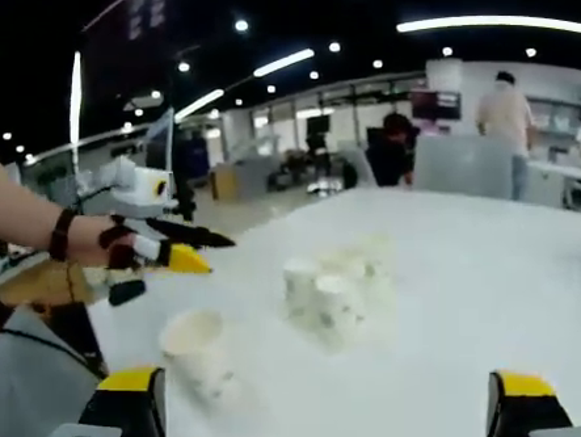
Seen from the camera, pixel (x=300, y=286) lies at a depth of 35.7 centimeters.
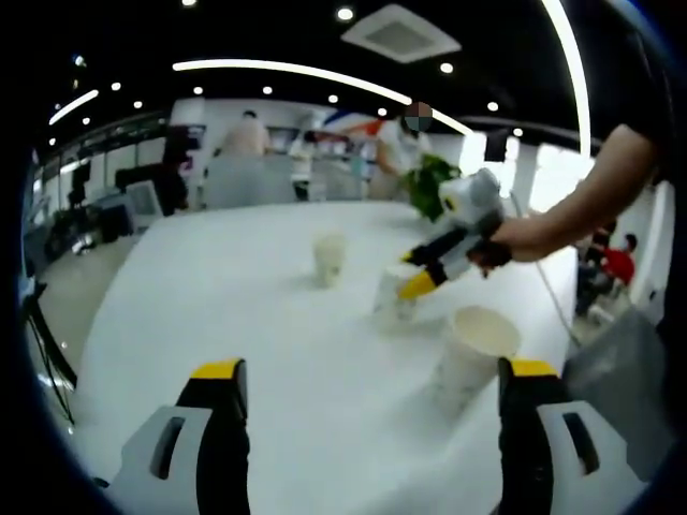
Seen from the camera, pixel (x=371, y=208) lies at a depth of 119.2 centimeters.
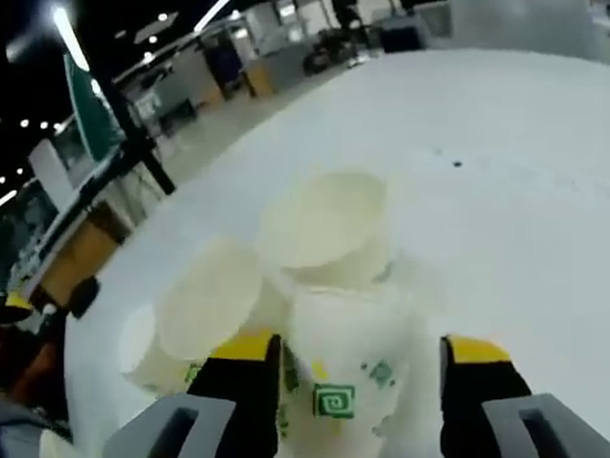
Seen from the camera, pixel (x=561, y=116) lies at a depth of 22.9 centimeters.
